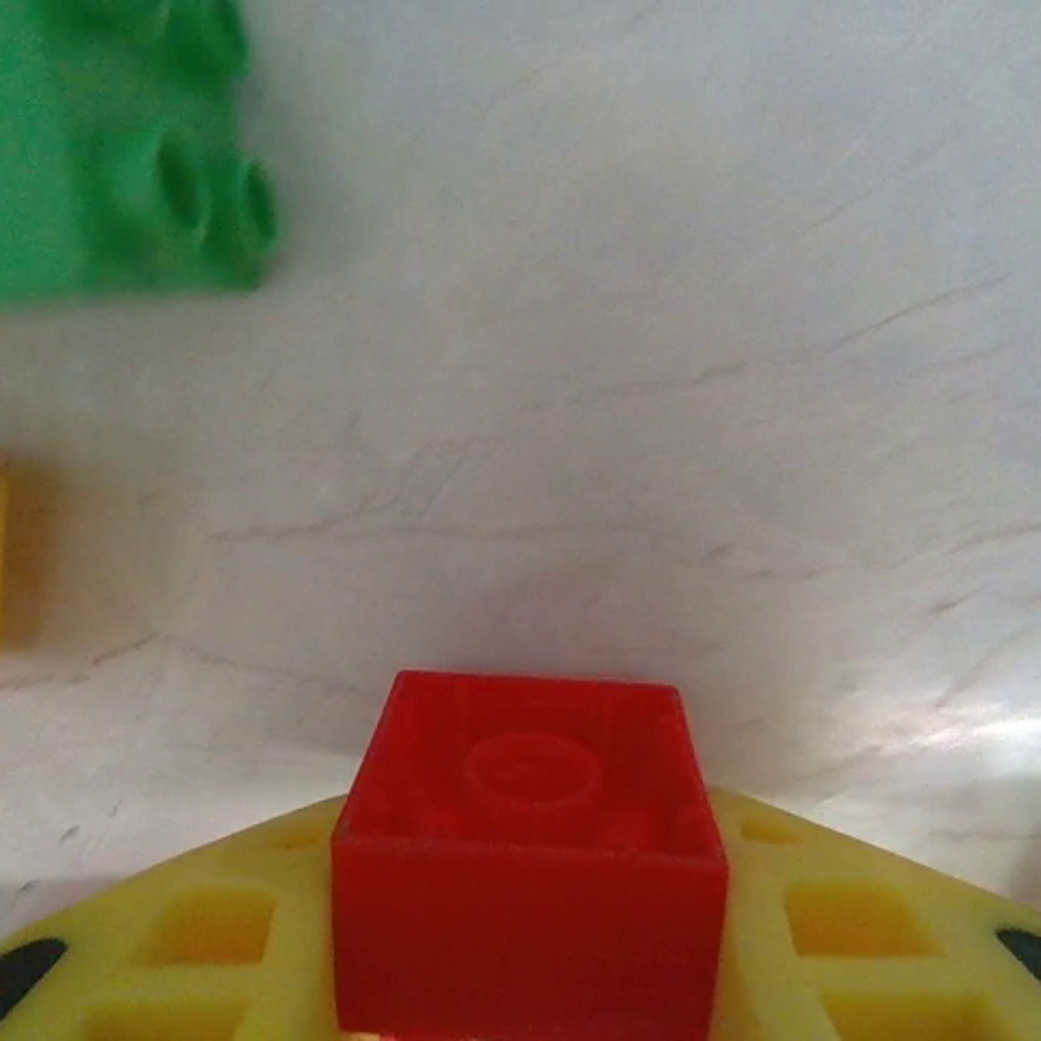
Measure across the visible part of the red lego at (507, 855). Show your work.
True size: about 3.0 cm
Edges: (332, 854), (725, 858)
Size in the image = sqrt((725 - 332)^2 + (858 - 854)^2) = 393 px
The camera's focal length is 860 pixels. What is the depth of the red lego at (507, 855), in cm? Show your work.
Distance = focal length * true size / size in the image = 860 * 3.0 / 393 = 6.6 cm
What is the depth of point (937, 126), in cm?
8.1
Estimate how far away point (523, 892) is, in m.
0.065
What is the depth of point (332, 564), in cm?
10.0
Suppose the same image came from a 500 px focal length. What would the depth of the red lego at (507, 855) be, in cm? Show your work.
Distance = focal length * true size / size in the image = 500 * 3.0 / 393 = 3.8 cm
